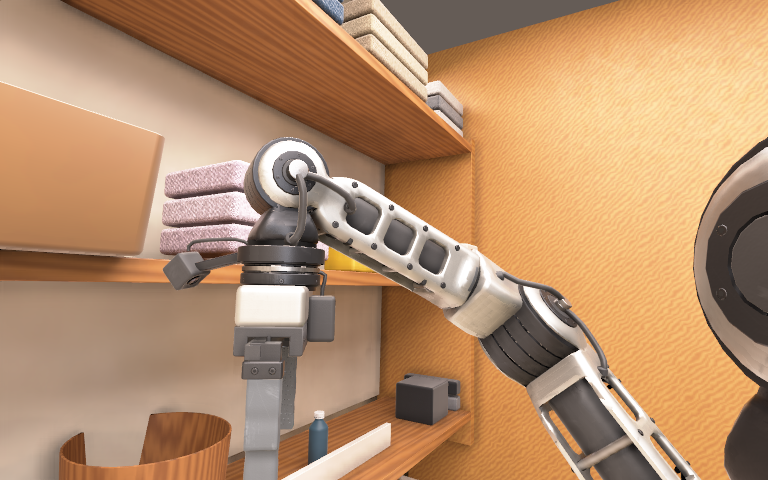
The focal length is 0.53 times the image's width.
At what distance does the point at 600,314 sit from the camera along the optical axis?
136.7cm

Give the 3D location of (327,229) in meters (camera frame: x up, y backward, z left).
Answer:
(0.009, -0.339, 0.046)

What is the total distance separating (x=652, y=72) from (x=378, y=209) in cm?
143.5

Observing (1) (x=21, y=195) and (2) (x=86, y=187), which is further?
(2) (x=86, y=187)

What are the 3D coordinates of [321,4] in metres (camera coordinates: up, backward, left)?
(0.493, -0.869, 0.131)

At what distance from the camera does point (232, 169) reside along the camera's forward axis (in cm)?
70.0

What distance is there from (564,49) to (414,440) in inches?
56.41

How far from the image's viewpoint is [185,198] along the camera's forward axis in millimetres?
766

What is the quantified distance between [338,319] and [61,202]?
1.149 meters

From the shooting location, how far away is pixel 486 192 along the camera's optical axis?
160.6cm

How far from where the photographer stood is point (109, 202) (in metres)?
0.430

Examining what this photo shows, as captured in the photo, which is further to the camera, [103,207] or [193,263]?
[103,207]

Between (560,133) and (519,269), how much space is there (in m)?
0.510

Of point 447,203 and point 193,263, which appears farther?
point 447,203

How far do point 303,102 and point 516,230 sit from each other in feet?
2.868

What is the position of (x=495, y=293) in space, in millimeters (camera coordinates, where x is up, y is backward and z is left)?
(-50, -387, -104)

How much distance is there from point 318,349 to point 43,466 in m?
0.758

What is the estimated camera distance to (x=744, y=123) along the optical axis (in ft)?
4.027

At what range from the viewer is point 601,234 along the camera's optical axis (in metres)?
1.390

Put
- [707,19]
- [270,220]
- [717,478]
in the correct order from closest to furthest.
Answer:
1. [270,220]
2. [717,478]
3. [707,19]

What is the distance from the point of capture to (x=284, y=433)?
4.076ft

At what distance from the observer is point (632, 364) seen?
1.308 m

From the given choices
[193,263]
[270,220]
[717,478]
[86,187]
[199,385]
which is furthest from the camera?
[717,478]
